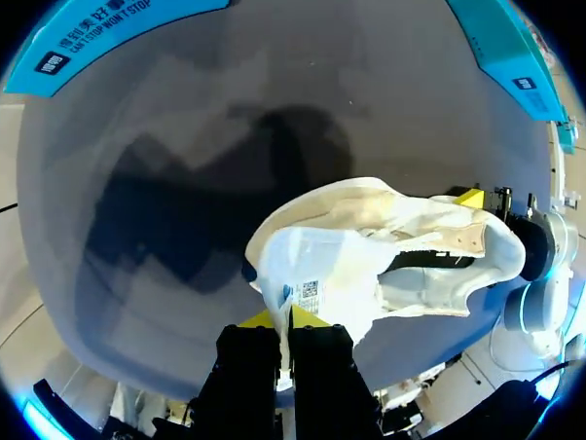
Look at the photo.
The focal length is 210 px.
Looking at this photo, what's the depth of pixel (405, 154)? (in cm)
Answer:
19.2 centimeters
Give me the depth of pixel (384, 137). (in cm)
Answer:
18.6 centimeters
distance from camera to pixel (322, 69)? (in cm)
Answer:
16.4 centimeters
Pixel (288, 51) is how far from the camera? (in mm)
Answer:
156 millimeters
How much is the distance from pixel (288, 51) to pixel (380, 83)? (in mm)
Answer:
101 millimeters
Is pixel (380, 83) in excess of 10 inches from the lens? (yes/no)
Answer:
no
